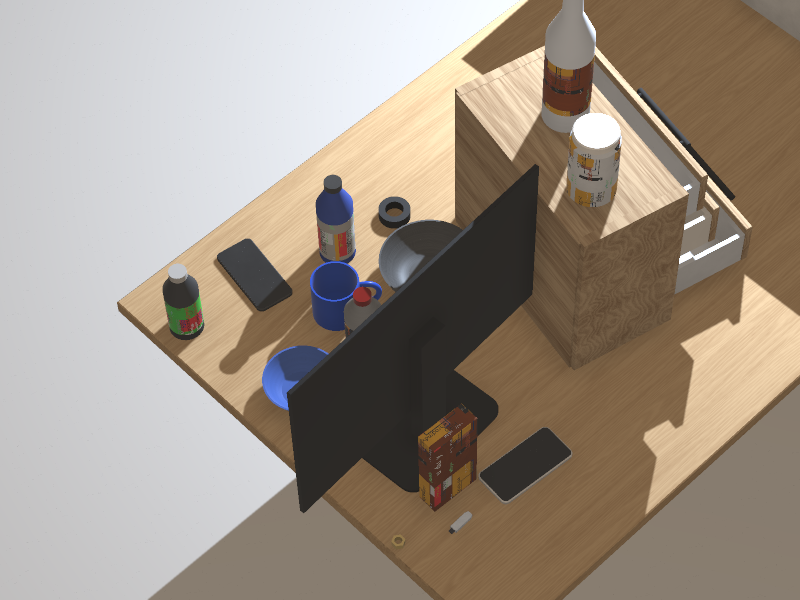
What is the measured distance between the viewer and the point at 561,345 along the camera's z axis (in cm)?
357.7

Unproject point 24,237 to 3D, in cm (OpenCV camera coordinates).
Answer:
(-83.6, -13.9, 488.8)

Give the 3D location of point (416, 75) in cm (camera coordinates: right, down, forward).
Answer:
(3.9, -52.5, 513.7)

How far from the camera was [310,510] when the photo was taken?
4475 mm

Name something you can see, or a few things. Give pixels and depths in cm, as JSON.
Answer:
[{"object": "phone", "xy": [254, 275], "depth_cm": 369.9}]

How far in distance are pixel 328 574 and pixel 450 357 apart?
3.472 ft

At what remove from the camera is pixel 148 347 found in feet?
15.46

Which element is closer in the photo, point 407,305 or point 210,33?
point 407,305

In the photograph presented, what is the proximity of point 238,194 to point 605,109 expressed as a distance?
1636mm

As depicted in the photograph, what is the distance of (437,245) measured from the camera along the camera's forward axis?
3.72 m

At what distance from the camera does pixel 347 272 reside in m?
3.63

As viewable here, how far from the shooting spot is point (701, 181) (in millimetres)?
3413

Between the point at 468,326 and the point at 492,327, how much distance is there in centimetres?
9.1

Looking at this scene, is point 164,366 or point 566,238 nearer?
point 566,238

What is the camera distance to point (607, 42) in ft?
13.10

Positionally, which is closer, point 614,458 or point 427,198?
point 614,458

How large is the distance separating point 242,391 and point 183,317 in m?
0.15

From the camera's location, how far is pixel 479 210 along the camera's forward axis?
3.64m
